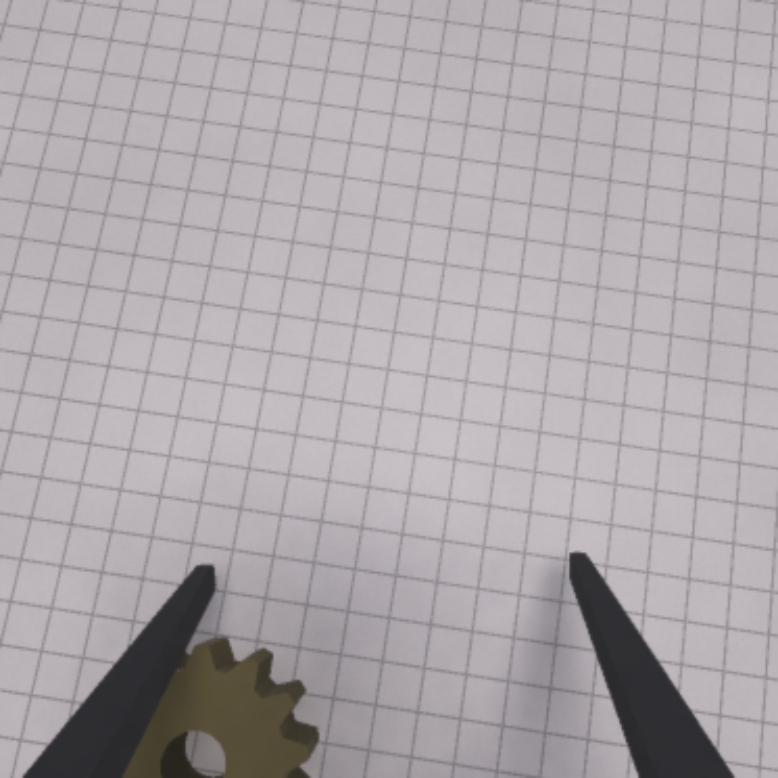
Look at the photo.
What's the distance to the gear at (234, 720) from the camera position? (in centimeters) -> 15.2 cm.
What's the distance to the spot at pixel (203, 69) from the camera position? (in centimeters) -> 19.6 cm.
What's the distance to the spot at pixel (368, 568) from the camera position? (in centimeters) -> 17.4 cm.
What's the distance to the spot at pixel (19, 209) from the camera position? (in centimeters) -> 18.9 cm.
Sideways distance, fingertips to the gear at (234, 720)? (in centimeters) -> 2.9 cm to the left.
